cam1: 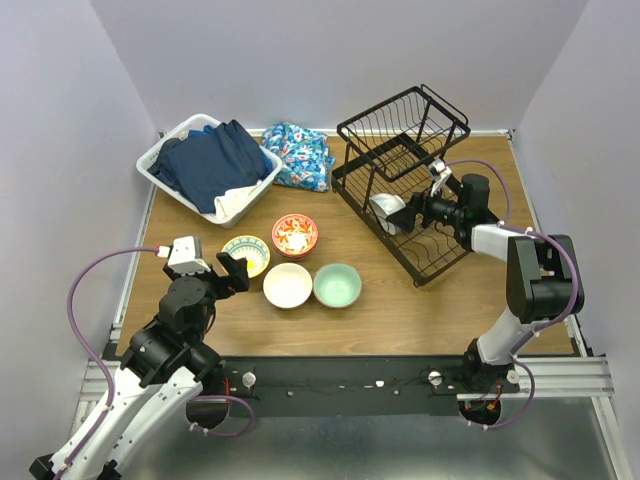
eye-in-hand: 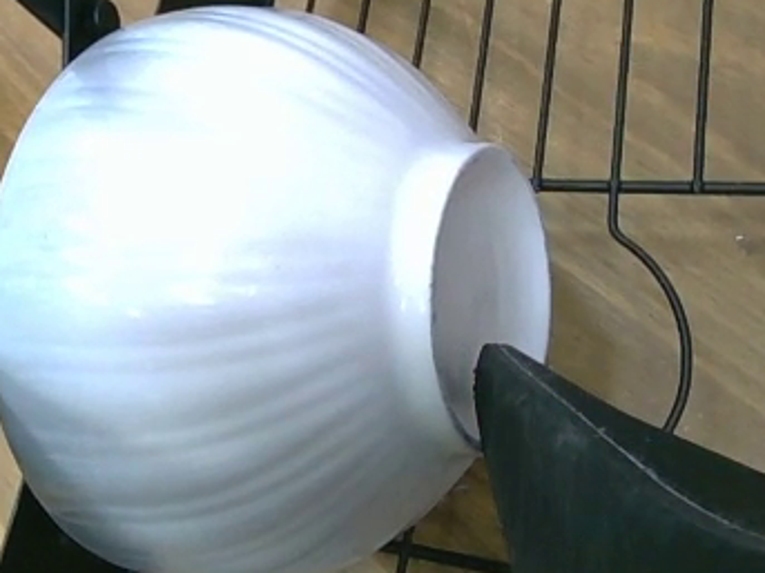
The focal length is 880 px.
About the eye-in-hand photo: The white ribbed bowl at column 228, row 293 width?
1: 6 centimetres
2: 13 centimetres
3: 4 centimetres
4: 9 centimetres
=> 4
